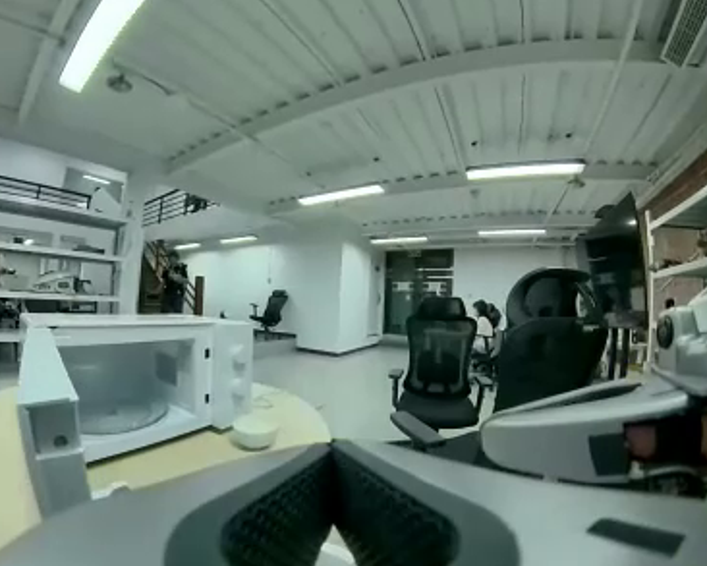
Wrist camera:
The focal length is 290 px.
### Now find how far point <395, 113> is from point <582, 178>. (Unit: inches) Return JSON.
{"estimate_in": 96.5}

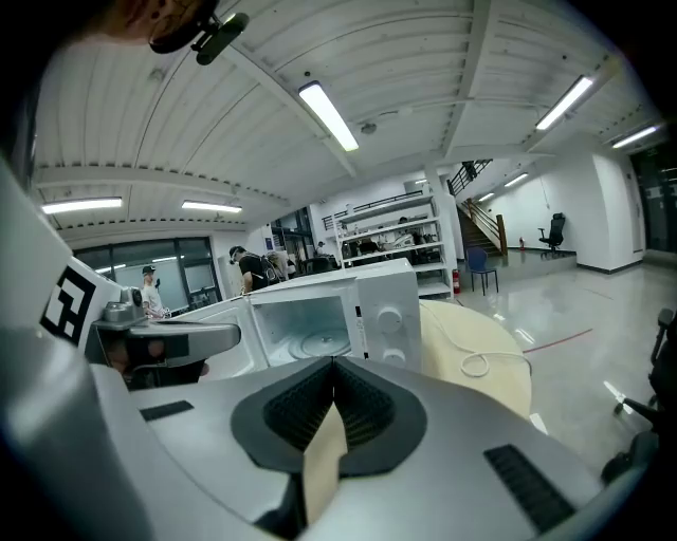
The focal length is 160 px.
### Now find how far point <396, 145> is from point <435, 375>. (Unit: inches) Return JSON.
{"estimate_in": 134.5}

